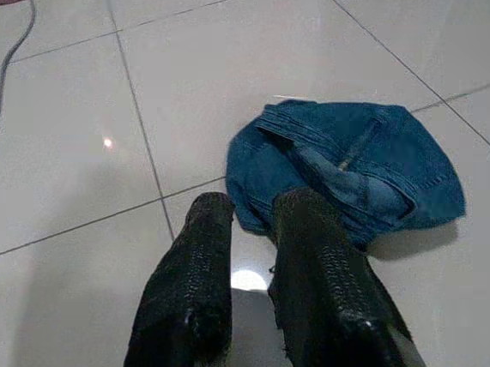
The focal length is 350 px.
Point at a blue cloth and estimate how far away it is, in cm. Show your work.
Position in the image: (365, 154)
Opposite edges: (226, 171), (458, 179)
Apparent size = √((458 - 226)² + (179 - 171)²) = 232 px
True size ≈ 38.6 cm
Distance from the camera = focal length × true size / apparent size = 350 × 38.6 / 232 = 58.2 cm
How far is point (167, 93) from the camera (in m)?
0.822
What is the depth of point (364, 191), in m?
0.550
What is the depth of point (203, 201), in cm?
9.7
